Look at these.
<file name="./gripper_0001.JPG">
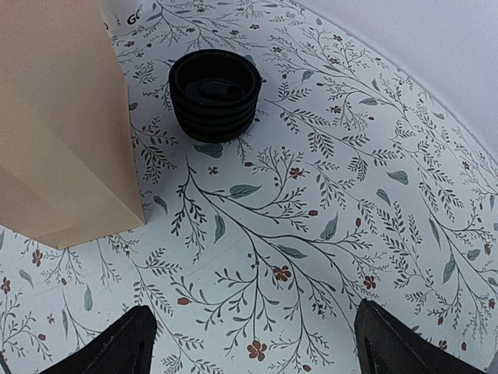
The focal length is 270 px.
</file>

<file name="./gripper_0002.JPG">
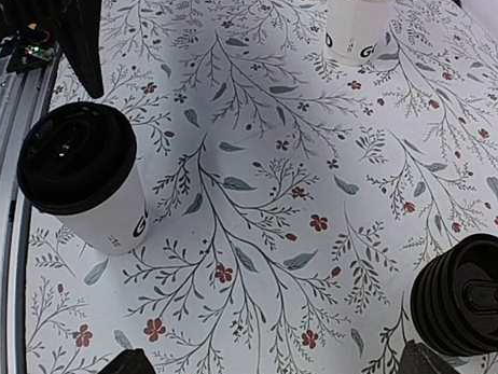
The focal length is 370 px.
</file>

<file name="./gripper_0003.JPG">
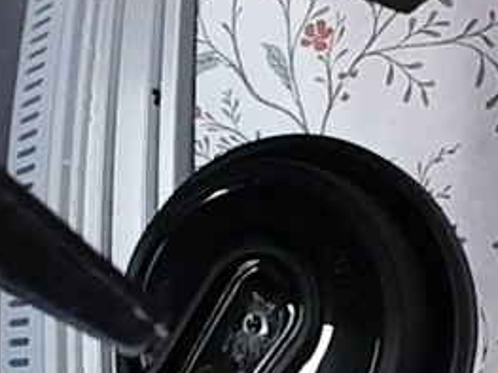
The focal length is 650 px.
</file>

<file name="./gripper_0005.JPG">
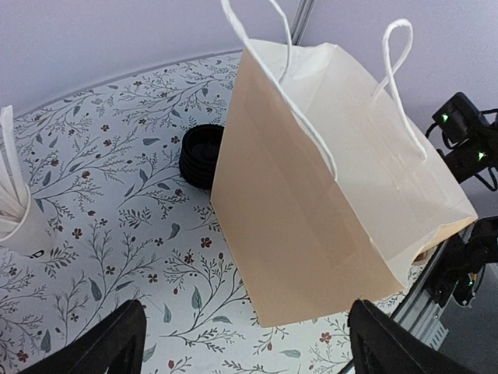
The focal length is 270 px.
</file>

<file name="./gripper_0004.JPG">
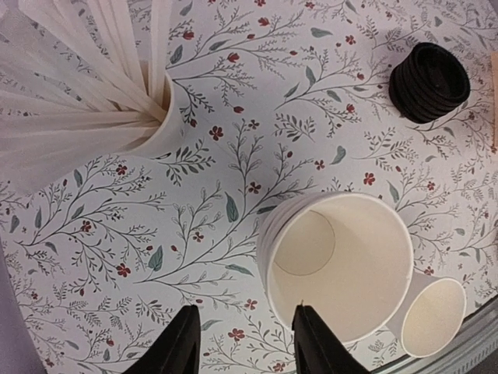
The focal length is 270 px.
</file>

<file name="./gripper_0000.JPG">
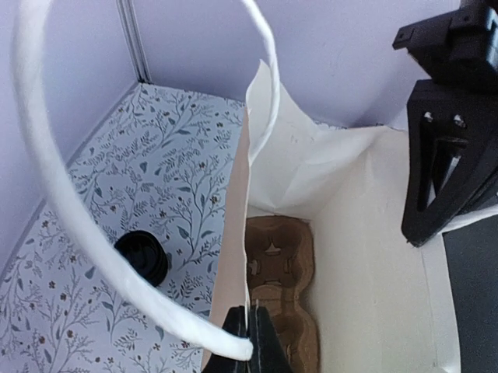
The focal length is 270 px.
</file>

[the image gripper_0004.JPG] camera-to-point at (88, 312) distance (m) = 0.292
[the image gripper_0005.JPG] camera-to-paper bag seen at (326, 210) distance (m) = 0.156
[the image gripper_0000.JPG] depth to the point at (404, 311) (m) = 0.121
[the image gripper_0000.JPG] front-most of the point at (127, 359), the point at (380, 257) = point at (380, 257)
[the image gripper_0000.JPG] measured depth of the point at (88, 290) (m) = 0.410
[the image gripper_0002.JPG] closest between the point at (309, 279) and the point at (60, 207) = point at (60, 207)
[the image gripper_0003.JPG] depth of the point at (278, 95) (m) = 0.291
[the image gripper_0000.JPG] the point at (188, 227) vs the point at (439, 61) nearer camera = point at (439, 61)
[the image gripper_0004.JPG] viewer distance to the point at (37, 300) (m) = 0.291
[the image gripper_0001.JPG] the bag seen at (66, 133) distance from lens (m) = 0.121
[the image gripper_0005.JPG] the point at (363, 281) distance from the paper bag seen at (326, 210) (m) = 0.049
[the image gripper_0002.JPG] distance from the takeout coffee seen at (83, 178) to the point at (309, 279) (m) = 0.192
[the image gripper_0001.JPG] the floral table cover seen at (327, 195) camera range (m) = 0.271
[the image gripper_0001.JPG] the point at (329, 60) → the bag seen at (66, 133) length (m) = 0.371
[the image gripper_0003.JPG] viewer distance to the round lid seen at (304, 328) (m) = 0.125
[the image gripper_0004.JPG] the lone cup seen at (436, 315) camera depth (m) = 0.221
